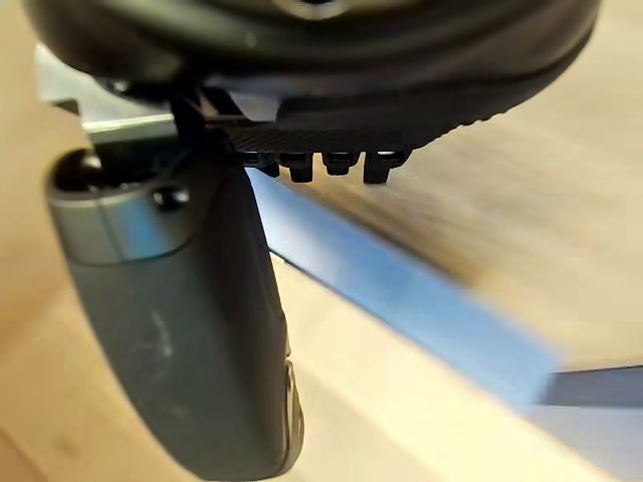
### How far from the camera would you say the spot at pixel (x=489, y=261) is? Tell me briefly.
216 mm or so.

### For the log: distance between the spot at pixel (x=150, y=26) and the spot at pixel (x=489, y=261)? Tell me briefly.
It's about 228 mm.

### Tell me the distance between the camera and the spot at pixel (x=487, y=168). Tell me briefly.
I'd say 174 mm.

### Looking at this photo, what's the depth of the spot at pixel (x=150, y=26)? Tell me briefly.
41 mm or so.

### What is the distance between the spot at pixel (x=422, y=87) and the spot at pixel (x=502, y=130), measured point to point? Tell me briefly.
About 135 mm, straight-line.

